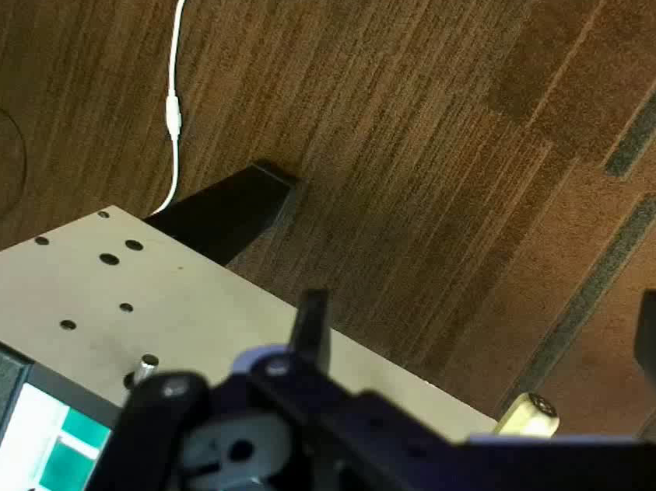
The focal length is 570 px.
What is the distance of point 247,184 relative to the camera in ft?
3.737

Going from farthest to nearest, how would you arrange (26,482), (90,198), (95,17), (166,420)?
(90,198), (95,17), (26,482), (166,420)

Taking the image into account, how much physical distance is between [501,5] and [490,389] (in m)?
0.855

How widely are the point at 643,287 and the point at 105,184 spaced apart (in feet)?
4.161

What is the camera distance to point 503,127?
1.169 meters

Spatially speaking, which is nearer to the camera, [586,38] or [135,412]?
[135,412]

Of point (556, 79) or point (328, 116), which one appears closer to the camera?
point (556, 79)

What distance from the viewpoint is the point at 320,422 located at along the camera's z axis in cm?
9.2

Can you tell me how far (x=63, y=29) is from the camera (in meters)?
1.330

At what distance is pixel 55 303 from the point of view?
1.799 ft

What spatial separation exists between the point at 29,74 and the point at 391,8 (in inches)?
33.62

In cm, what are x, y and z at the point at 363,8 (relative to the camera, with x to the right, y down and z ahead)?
(7.4, -48.2, 116.2)

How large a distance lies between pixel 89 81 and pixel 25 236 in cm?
45.2

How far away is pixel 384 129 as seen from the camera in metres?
1.223

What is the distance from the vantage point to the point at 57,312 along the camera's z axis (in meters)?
0.539

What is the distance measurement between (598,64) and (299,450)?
1196mm

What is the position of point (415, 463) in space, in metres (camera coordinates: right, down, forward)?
(0.013, 0.032, 0.082)

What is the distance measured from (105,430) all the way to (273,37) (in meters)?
0.884

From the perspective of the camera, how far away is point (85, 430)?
2.051 ft

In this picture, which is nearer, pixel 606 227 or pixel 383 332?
pixel 606 227

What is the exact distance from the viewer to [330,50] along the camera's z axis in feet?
3.939

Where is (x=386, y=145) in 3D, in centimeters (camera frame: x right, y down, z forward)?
(12.8, -21.7, 123.2)

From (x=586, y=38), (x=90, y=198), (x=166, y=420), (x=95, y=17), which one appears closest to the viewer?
(x=166, y=420)
